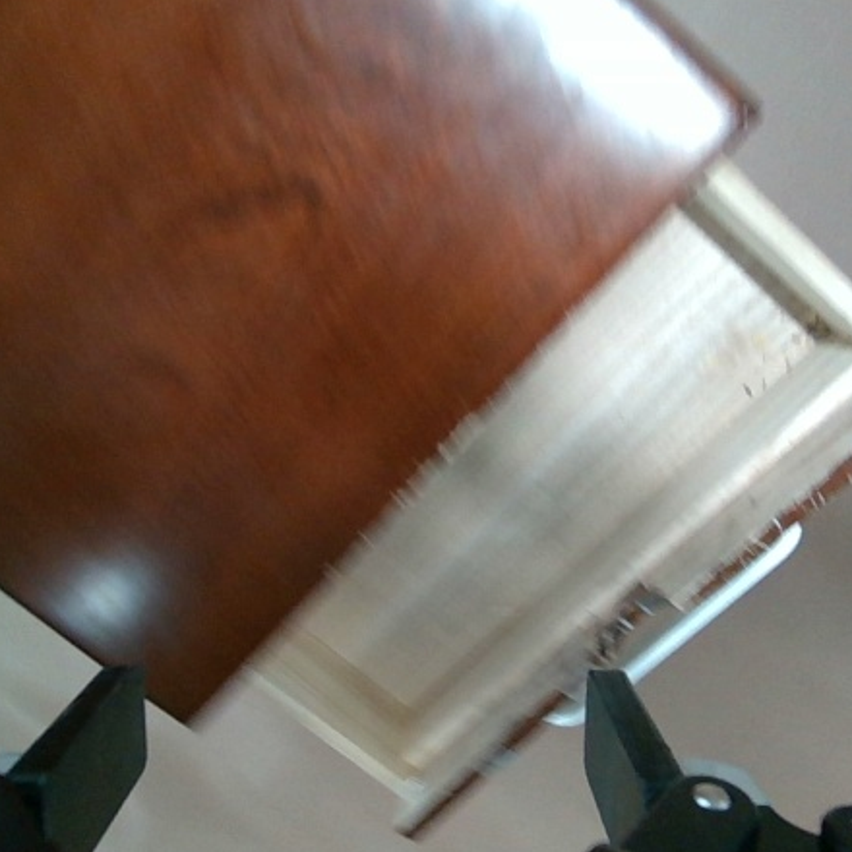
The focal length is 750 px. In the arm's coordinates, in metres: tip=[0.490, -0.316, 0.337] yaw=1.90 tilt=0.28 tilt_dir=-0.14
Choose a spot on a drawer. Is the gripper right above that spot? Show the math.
Drawer: at (639, 457)
Where the gripper would land: (430, 456)
Gap right in the picture ~ 0.095 m
Gap up in the picture ~ -0.035 m
Picture right, in the arm's axes = (cos(yaw), sin(yaw)) = (cos(1.90), sin(1.90)) = (-0.323, 0.946)
Picture up, in the arm's axes = (-sin(yaw), cos(yaw)) = (-0.946, -0.323)
Move = gap right * picture right + gap up * picture up = 0.095 * (-0.323, 0.946) + (-0.035) * (-0.946, -0.323) = (0.002, 0.101) m
New position = tip + move = (0.490, -0.316) + (0.002, 0.101) = (0.492, -0.215) m
Distance to move = sqrt(0.002**2 + 0.101**2) = 0.101 m
Lined up (within 0.02 m)? 0.101 >= 0.02, so no
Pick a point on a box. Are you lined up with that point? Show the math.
Box: at (233, 264)
Where the gripper would land: (430, 456)
Gap right in the picture ~ -0.072 m
Gap up in the picture ~ 0.071 m
Picture right, in the arm's axes = (cos(yaw), sin(yaw)) = (cos(1.90), sin(1.90)) = (-0.323, 0.946)
Picture up, in the arm's axes = (-sin(yaw), cos(yaw)) = (-0.946, -0.323)
Move = gap right * picture right + gap up * picture up = -0.072 * (-0.323, 0.946) + 0.071 * (-0.946, -0.323) = (-0.044, -0.091) m
New position = tip + move = (0.490, -0.316) + (-0.044, -0.091) = (0.446, -0.407) m
Distance to move = sqrt((-0.044)**2 + (-0.091)**2) = 0.101 m
Lined up (within 0.02 m)? 0.101 >= 0.02, so no
